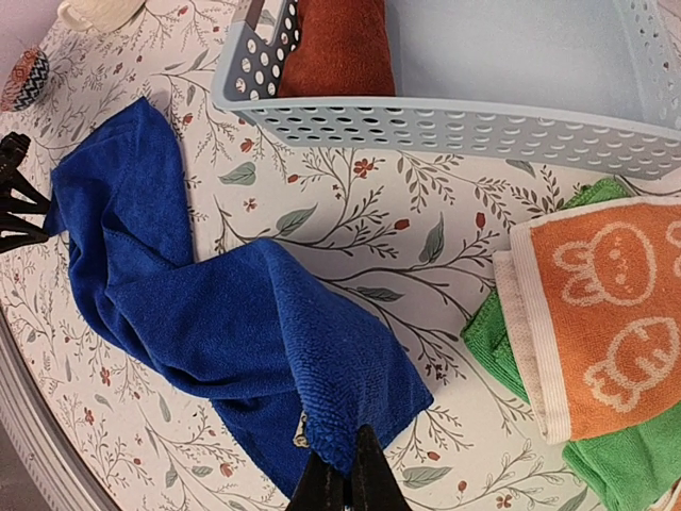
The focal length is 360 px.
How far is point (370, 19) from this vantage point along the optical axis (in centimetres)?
20.3

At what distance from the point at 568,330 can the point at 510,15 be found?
23.3 cm

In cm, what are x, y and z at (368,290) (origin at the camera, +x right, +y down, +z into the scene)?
(1.7, 2.3, 22.9)

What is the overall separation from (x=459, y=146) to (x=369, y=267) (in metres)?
0.094

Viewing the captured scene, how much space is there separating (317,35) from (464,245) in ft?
0.524

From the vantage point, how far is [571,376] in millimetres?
152

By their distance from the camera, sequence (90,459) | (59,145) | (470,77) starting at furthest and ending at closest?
(59,145), (90,459), (470,77)

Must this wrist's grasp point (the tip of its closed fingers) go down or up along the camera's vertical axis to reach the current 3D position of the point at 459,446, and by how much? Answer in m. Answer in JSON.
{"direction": "down", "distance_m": 0.070}

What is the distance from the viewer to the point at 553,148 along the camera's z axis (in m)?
0.174

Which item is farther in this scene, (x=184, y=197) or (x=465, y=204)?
(x=184, y=197)

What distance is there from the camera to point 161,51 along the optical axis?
32.0 centimetres

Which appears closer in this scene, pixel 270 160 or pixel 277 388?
pixel 277 388

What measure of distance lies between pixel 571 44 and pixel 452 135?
14.7cm

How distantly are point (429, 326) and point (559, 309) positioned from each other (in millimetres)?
80

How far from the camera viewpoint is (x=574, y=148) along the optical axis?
169 mm

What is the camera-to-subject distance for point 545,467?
0.182m

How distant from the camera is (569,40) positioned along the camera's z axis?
0.205 m

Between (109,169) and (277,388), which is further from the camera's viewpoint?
(109,169)

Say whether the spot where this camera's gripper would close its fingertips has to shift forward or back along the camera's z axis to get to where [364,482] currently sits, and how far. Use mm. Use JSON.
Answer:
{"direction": "back", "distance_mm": 28}

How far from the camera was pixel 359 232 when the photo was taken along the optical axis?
23.5 cm

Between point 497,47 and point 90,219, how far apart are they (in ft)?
1.232

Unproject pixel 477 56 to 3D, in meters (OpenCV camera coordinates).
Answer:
(0.098, -0.142, 0.223)

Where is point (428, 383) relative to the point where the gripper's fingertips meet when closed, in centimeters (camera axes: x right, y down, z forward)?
(5.2, 2.8, 11.8)

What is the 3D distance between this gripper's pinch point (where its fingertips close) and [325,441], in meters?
0.017

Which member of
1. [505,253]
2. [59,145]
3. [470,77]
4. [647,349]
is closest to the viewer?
[647,349]

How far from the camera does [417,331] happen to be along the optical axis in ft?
0.713

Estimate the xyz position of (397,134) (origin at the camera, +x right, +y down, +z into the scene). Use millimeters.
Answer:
(32, -68, 199)
